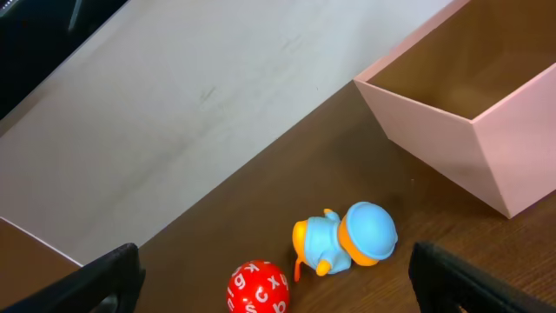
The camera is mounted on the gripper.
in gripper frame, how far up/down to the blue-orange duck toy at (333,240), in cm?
12.3 centimeters down

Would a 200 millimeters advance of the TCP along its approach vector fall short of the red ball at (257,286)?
no

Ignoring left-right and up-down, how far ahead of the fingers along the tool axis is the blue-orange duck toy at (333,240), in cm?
14.2 centimeters

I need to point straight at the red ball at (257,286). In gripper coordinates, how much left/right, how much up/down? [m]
0.019 meters left, 0.154 meters down

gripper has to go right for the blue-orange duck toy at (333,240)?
yes

